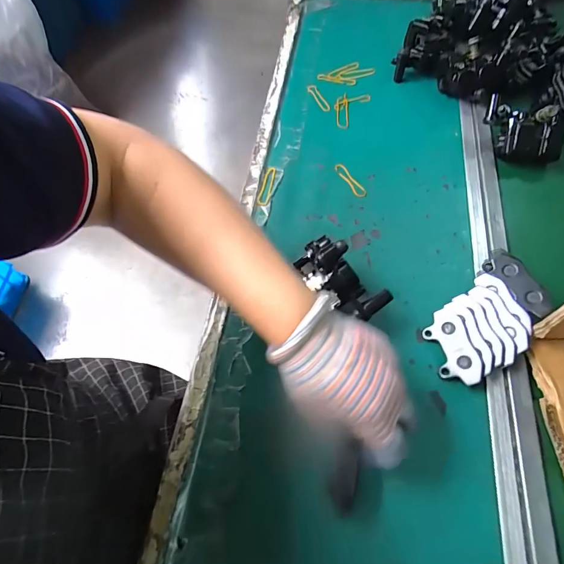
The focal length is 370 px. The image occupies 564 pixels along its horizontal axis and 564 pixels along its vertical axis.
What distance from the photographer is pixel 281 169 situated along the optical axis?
484 mm

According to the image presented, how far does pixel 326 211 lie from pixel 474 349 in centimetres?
22.3

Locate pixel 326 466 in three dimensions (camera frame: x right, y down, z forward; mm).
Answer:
(38, 159, 320)

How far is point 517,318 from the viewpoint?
36.1 centimetres

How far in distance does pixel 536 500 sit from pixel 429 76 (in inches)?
22.49

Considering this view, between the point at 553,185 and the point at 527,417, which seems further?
the point at 553,185

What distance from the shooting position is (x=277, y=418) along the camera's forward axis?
1.113 ft

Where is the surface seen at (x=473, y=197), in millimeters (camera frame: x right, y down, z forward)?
(242, -107, 459)

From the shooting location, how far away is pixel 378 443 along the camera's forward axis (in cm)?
25.1

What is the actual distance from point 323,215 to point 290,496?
298 mm

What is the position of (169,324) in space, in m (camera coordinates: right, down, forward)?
(-0.364, 0.137, 1.203)

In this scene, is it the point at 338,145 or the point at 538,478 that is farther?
the point at 338,145

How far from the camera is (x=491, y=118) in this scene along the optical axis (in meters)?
0.476

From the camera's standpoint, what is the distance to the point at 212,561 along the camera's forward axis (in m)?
0.296

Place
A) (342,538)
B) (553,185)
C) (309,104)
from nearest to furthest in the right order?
(342,538) < (553,185) < (309,104)

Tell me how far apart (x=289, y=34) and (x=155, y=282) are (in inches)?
33.97

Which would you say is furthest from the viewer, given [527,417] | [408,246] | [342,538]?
[408,246]

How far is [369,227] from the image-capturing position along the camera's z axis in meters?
0.441

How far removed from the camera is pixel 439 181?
479 mm

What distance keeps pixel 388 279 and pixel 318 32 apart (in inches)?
19.63

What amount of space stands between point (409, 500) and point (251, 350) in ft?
0.617

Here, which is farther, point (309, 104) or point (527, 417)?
point (309, 104)

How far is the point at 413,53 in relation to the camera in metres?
0.549
